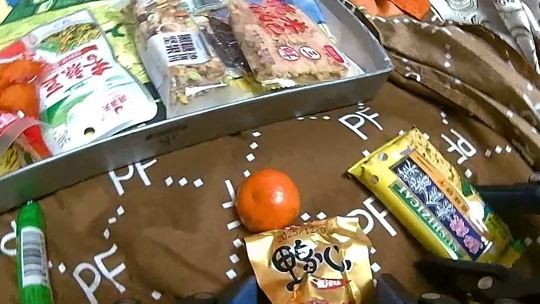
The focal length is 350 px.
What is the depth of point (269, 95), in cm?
18.8
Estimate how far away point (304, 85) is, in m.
0.22
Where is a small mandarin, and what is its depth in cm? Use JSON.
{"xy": [267, 200], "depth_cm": 16.7}
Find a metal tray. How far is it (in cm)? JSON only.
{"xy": [239, 116], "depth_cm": 19.1}
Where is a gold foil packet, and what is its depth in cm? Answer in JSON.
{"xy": [319, 303], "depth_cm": 14.0}
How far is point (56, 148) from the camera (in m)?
0.15
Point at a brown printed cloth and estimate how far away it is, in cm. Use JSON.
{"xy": [165, 243], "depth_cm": 15.4}
